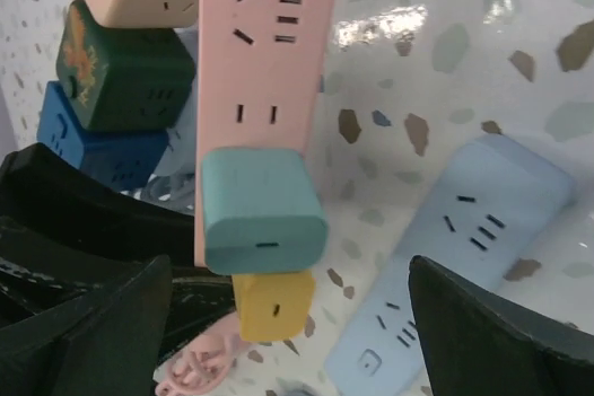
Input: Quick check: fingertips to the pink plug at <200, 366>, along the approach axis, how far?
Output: The pink plug at <200, 366>: 5.9cm.
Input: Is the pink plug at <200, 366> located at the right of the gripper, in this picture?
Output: no
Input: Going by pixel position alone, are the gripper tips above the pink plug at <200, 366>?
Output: Yes.
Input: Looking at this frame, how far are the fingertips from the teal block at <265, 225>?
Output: Roughly 1.7cm.
